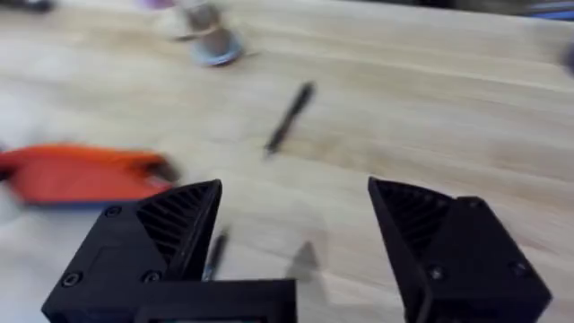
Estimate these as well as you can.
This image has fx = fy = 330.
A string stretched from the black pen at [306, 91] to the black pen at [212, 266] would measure 27.7 cm.
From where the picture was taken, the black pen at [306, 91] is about 49.4 cm away.
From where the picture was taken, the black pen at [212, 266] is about 40.9 cm away.
